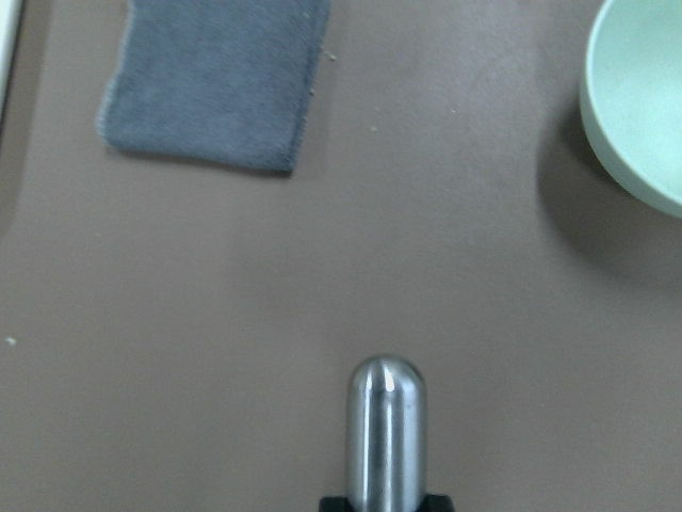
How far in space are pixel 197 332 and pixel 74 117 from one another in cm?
16.2

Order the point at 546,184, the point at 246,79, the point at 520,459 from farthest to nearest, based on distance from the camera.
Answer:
the point at 246,79, the point at 546,184, the point at 520,459

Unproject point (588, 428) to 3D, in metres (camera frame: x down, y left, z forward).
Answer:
(0.088, -0.125, 0.249)

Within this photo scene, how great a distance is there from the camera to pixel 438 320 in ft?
0.879

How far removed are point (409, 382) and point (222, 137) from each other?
0.197 meters

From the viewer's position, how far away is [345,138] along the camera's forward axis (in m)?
0.291

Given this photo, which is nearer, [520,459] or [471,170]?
[520,459]

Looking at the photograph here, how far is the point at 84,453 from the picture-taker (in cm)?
28.0

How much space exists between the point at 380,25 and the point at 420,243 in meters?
0.137

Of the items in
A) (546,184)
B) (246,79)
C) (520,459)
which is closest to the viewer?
(520,459)

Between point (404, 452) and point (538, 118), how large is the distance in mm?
213

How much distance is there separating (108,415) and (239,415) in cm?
7.8

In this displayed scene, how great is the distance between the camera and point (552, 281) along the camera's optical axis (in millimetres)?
264

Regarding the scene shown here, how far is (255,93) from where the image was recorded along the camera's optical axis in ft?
0.959

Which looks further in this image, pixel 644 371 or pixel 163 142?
pixel 163 142

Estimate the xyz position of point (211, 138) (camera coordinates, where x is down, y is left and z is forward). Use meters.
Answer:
(-0.068, 0.076, 0.288)

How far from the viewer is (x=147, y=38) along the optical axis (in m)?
0.309

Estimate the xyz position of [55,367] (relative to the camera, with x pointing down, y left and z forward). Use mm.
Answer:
(67, 169, 291)

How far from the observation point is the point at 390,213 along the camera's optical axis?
11.04 inches

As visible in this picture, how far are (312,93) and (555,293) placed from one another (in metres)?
0.180

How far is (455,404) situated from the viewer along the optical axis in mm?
259

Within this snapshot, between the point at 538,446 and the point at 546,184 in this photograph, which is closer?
the point at 538,446

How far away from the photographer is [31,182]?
0.312 meters
